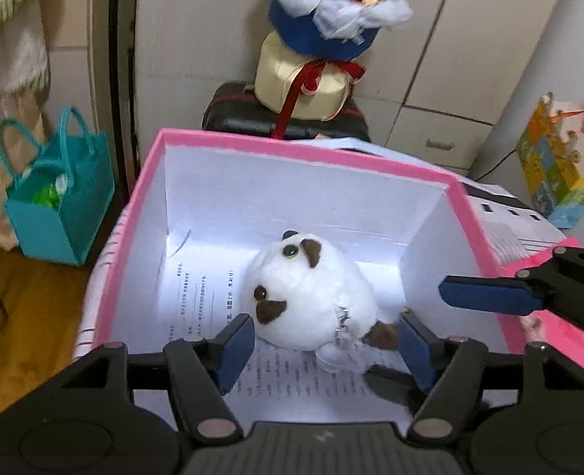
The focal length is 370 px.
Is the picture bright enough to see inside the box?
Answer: Yes, it is well lit.
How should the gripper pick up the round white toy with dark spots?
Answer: Close gently around its sides, since it looks soft and could be squashed by a hard grip.
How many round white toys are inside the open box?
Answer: There is one.
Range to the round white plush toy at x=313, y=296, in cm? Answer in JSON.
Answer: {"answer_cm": 20.5}
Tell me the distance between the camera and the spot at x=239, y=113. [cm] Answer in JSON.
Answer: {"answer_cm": 71.8}
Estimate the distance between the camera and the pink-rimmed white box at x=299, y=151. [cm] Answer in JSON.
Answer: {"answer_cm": 22.8}
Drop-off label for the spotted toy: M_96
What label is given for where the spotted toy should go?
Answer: M_96
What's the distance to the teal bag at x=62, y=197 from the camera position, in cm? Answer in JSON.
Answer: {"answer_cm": 67.5}
